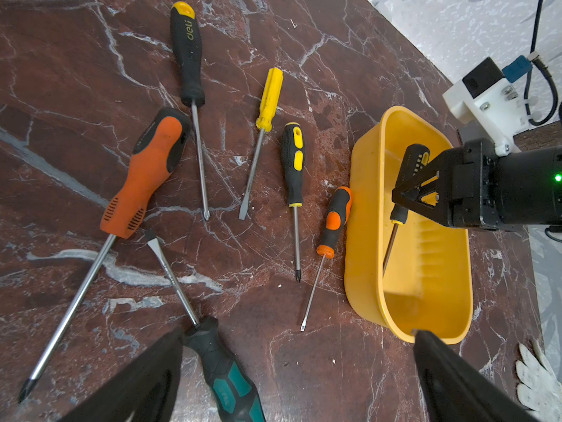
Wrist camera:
[request] 3 inches forward along the gripper axis — would that still leave it short of the teal-handled screwdriver @ (227,377)? (Y/N)
[reply] N
[request] Distance and direction, both horizontal and vertical, from the gripper's aim to the teal-handled screwdriver @ (227,377) in inches? No need to be exact.
[reply] Left by 2 inches, then down by 4 inches
